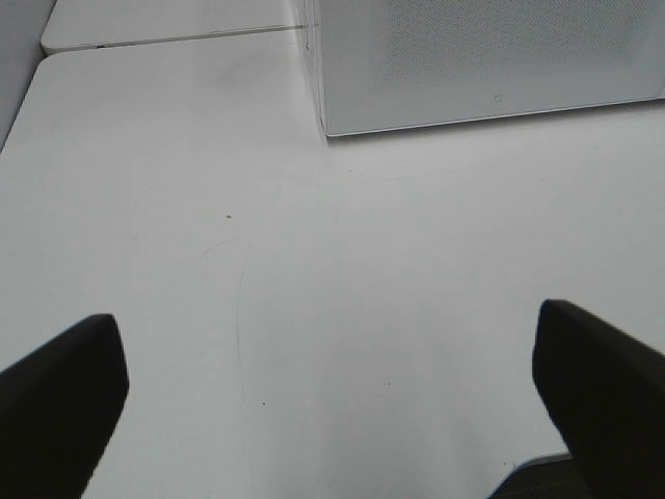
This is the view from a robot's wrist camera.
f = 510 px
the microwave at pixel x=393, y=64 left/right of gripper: right
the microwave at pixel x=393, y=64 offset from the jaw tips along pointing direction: 15 in
